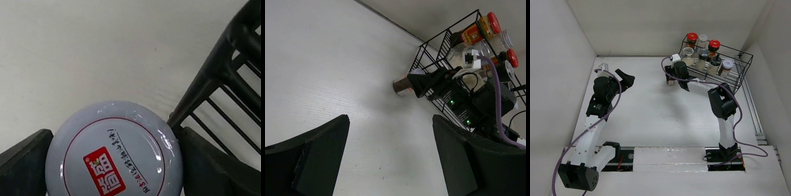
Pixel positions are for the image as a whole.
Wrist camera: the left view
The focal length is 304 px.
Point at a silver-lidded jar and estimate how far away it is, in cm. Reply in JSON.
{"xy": [114, 171], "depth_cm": 12.3}
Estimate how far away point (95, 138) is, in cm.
12.6
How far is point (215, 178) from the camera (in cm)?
8.7
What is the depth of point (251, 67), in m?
0.234
